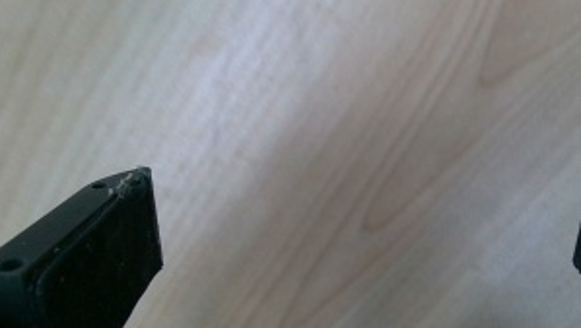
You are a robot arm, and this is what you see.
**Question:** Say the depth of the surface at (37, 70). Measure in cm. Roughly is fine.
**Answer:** Close to 15 centimetres.

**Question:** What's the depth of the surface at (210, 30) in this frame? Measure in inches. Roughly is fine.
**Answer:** The camera is 5 inches from the surface at (210, 30).

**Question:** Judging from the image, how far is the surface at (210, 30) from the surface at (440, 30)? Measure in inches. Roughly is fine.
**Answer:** The distance is about 3 inches.

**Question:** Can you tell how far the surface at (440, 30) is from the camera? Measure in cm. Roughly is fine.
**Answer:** Approximately 12 centimetres.

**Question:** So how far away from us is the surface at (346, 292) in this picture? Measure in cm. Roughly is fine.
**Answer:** 14 centimetres, roughly.

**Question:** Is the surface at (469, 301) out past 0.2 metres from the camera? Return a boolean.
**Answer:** False

